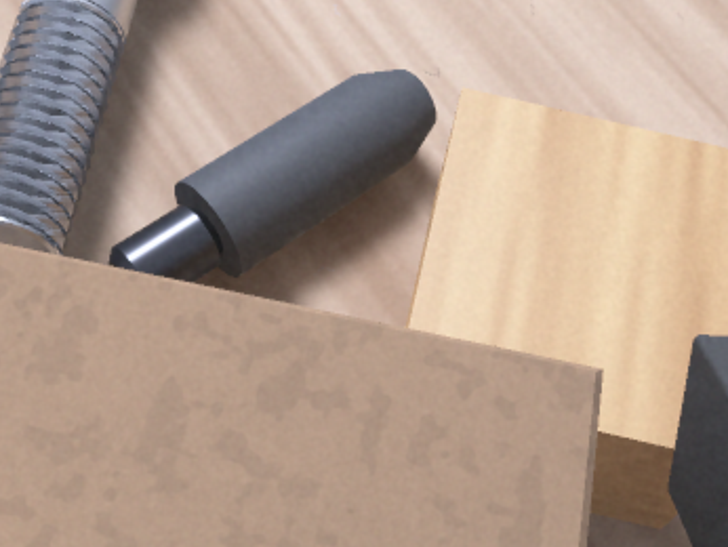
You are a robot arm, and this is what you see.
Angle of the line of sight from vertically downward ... 30 degrees
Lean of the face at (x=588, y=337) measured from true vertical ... 90 degrees
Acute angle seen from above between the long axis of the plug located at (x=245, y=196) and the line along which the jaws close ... 41 degrees
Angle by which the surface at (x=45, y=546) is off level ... 0 degrees
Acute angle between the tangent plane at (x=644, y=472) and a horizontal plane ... 90 degrees
